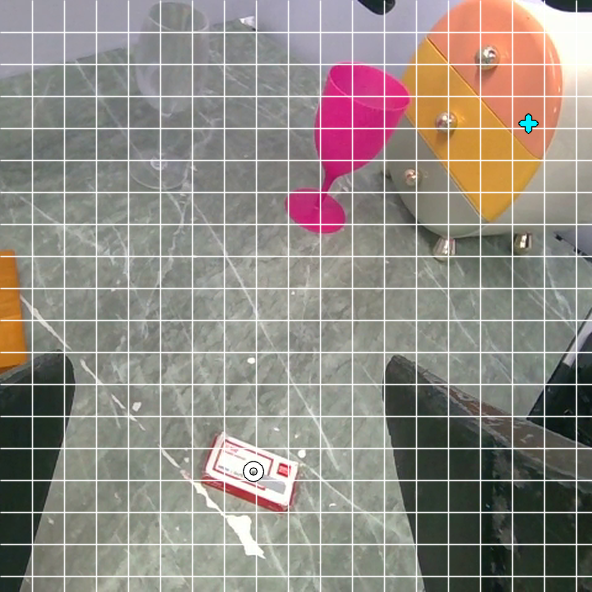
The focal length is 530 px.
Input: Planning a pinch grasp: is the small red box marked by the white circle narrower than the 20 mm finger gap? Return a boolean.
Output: False
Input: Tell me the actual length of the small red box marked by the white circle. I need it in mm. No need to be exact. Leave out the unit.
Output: 72
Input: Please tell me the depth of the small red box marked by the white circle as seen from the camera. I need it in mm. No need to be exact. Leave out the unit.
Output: 407
